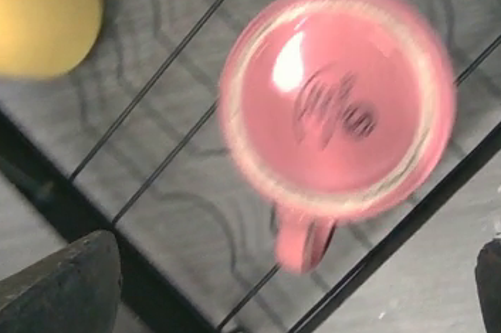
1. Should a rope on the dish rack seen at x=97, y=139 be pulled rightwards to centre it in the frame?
Yes
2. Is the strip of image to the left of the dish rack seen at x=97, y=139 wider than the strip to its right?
No
